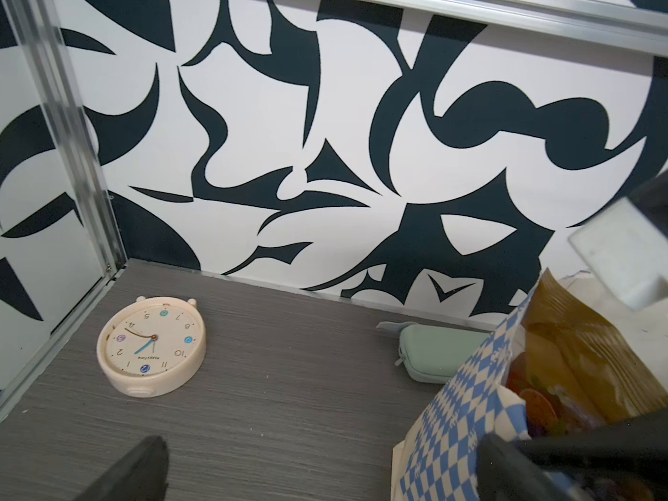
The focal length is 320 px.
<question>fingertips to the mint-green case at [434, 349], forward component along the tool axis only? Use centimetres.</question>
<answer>approx. 30.2 centimetres</answer>
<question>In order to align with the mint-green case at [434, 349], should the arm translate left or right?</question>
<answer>right</answer>
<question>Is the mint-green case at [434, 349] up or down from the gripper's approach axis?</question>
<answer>down</answer>
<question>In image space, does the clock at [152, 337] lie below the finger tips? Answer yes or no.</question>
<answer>no</answer>
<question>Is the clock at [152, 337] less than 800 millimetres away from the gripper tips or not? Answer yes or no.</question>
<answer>yes</answer>
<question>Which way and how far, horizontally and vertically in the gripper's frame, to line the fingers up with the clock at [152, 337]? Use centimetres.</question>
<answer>left by 21.0 centimetres, down by 16.8 centimetres</answer>
